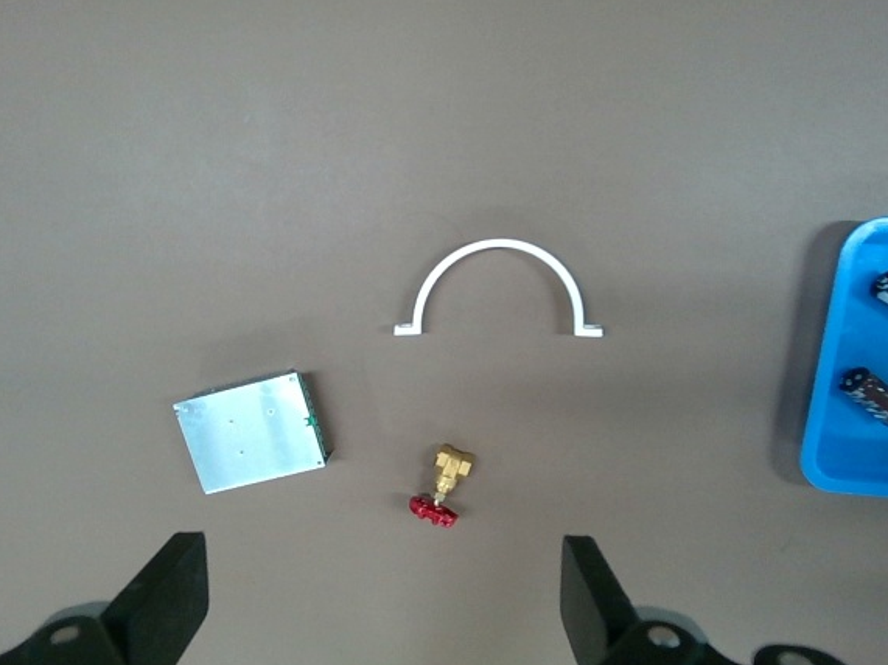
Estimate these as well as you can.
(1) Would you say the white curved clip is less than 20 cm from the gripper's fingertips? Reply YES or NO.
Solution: NO.
